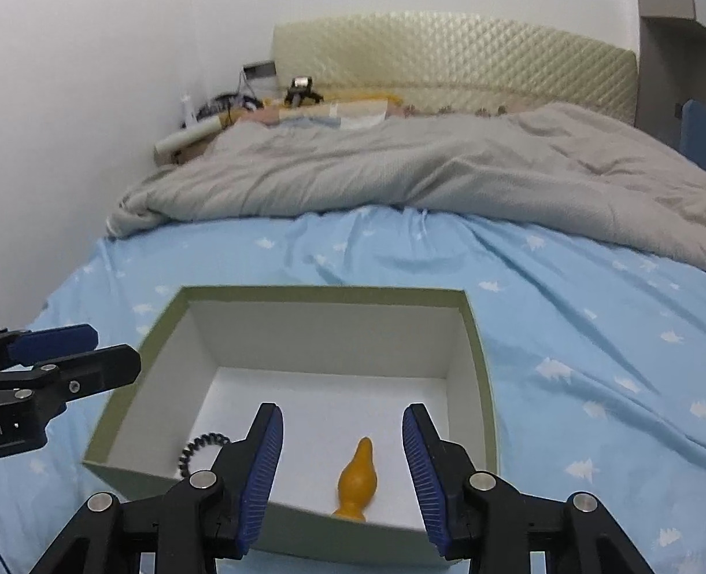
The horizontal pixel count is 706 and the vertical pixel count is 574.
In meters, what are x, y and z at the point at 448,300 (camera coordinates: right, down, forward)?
(0.072, 0.009, 0.260)

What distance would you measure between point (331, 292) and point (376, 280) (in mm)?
185

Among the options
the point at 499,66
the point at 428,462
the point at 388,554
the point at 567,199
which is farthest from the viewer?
the point at 499,66

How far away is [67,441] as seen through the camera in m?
0.27

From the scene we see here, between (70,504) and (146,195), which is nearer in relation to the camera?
(70,504)

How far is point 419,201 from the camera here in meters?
0.60

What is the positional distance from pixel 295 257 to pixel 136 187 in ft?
1.53

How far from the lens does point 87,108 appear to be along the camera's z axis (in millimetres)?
879

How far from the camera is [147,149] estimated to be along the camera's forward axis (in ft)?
4.08

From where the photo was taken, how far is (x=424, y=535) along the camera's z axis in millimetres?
132

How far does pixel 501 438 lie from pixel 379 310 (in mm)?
152

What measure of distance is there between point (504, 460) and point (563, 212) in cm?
43.8

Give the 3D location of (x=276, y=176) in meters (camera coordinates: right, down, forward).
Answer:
(-0.137, -0.204, 0.618)

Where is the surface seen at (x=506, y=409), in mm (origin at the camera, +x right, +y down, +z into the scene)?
(140, 107, 286)

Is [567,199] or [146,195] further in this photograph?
[146,195]

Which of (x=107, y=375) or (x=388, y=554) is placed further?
(x=388, y=554)

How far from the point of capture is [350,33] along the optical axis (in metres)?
1.29

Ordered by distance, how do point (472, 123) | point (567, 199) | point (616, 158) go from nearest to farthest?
point (567, 199), point (616, 158), point (472, 123)

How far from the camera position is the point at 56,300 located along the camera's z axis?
492mm

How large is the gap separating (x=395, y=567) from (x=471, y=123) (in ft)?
3.64

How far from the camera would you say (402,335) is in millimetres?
288

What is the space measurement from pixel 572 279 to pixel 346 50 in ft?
4.66

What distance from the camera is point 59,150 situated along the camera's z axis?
80.3 cm
